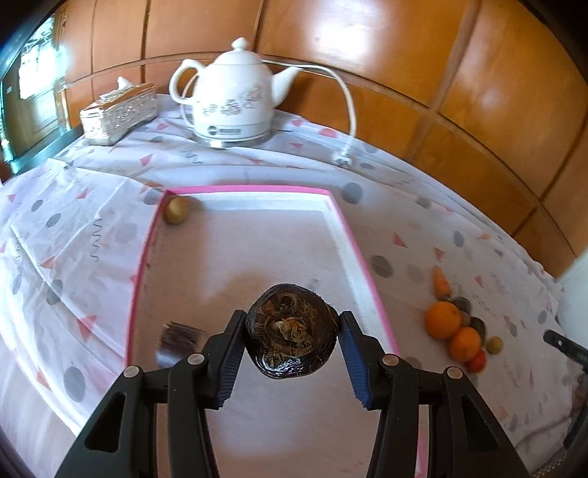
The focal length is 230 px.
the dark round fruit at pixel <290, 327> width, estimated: 44 mm
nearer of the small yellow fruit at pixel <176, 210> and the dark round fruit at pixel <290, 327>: The dark round fruit
